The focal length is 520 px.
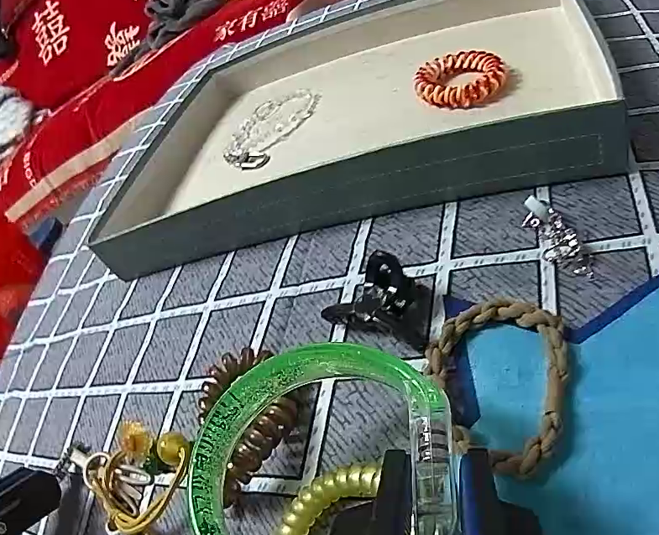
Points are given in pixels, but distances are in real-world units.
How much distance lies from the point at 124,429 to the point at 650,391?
0.199 meters

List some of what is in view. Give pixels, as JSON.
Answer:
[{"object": "translucent green plastic bangle", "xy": [295, 436]}, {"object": "braided tan cord ring", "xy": [530, 386]}]

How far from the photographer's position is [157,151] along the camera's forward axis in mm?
360

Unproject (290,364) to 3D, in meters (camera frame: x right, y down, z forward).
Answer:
(-0.012, 0.028, 0.151)

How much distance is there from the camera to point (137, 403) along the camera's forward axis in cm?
23.0

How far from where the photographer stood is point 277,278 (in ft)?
0.780

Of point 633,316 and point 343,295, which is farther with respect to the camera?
point 343,295

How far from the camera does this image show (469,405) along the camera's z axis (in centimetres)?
15.1

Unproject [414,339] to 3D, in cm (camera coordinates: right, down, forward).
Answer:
(2.9, 2.4, 17.3)

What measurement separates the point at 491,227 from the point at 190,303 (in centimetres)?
15.2

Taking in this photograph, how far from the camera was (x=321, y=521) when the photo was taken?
0.147m

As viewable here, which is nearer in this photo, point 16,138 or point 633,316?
point 633,316

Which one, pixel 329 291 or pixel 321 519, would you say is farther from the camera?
pixel 329 291

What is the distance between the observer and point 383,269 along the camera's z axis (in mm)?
182

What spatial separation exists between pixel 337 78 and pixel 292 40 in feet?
0.218

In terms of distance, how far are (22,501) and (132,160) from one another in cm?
34.5

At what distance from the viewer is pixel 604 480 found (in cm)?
11.6

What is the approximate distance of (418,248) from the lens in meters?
0.208
